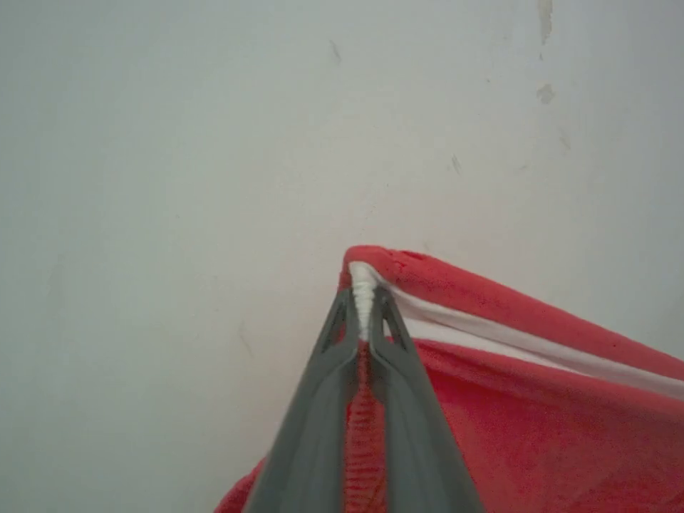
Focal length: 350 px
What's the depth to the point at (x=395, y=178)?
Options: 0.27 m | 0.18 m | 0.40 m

0.27 m

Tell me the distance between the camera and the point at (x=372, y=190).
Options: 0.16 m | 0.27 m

0.27 m

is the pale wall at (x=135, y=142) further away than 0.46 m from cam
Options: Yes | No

No

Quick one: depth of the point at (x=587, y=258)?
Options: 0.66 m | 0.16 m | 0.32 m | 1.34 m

0.32 m

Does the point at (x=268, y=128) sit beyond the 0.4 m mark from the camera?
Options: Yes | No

No

